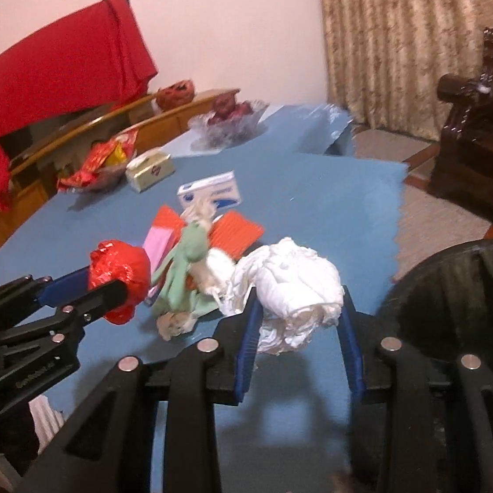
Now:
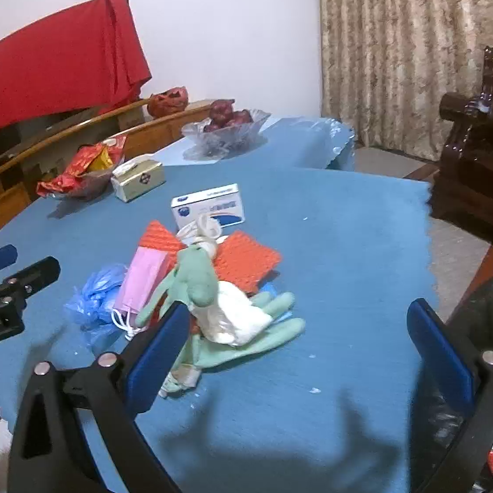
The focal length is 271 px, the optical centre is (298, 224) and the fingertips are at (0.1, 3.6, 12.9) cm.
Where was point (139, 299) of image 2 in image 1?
[151, 266]
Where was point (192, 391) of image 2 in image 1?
[189, 335]
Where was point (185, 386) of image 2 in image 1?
[184, 330]
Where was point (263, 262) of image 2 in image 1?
[249, 235]
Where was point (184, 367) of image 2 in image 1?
[183, 315]
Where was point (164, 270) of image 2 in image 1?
[171, 243]
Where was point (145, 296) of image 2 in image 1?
[156, 263]
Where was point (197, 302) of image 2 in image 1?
[192, 264]
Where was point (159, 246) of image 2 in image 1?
[167, 225]
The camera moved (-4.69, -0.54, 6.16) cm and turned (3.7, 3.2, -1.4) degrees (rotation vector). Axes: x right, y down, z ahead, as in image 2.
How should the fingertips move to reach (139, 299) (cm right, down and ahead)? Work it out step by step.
Match in image 1: (151, 266)
Lens distortion: too large to triangulate
Estimated depth ≈ 21.8 cm
Right of the camera ≈ -15.2 cm
Down from the camera ≈ 7.2 cm
From the fingertips = (right, down, depth) - fingertips = (-15.2, 7.2, 21.8) - (0.1, 3.6, 12.9) = (-15.3, 3.6, 8.9) cm
Between the fingers? no
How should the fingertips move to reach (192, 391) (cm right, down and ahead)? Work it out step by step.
Match in image 1: (189, 335)
Lens distortion: too large to triangulate
Estimated depth ≈ 18.7 cm
Right of the camera ≈ -9.1 cm
Down from the camera ≈ 14.3 cm
From the fingertips = (right, down, depth) - fingertips = (-9.1, 14.3, 18.7) - (0.1, 3.6, 12.9) = (-9.2, 10.7, 5.8) cm
Between the fingers? no
